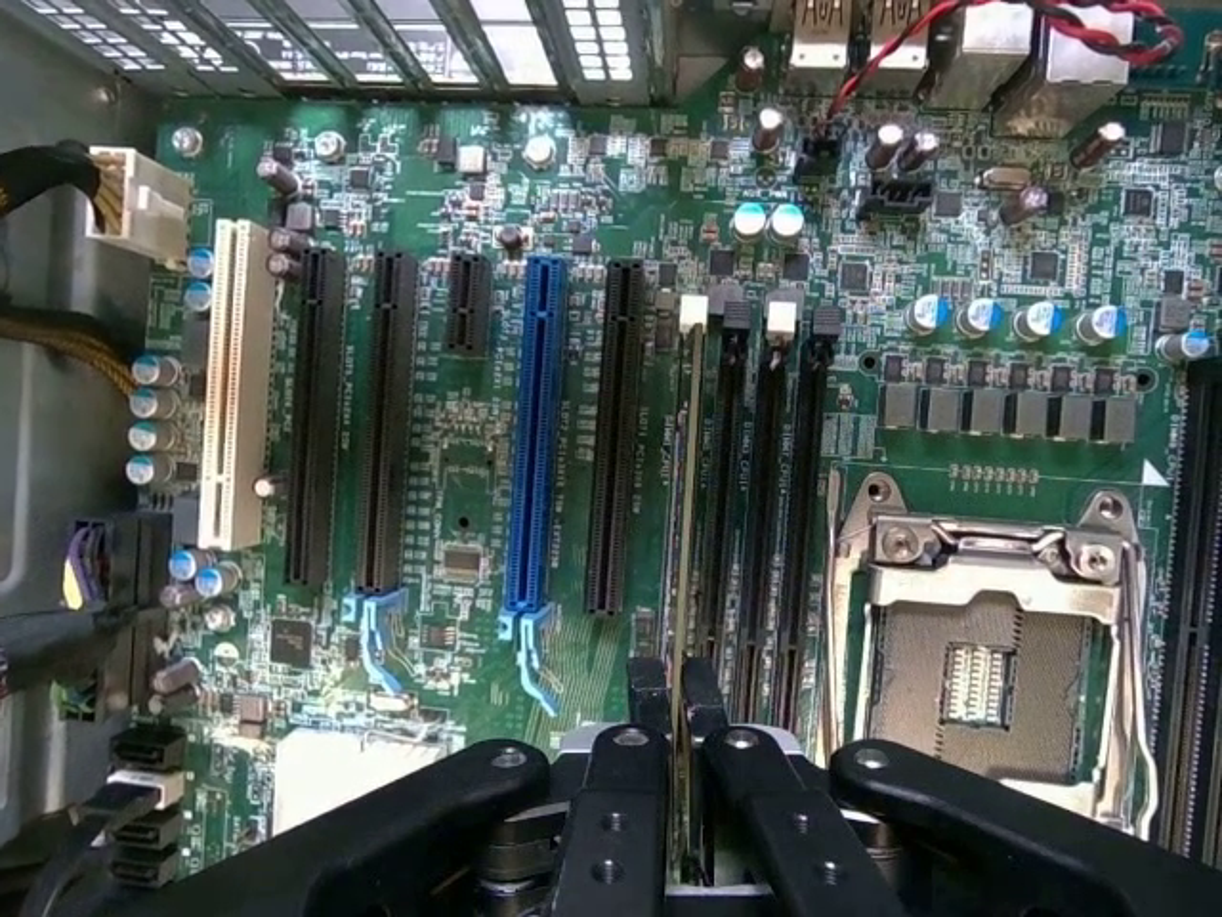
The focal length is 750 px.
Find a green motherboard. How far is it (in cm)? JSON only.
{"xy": [457, 516], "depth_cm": 20.2}
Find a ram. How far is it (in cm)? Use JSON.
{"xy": [684, 497], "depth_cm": 19.0}
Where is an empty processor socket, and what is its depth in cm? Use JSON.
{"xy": [982, 661], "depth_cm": 18.6}
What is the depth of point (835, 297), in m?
0.19
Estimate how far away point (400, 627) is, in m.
0.20
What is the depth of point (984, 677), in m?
0.19
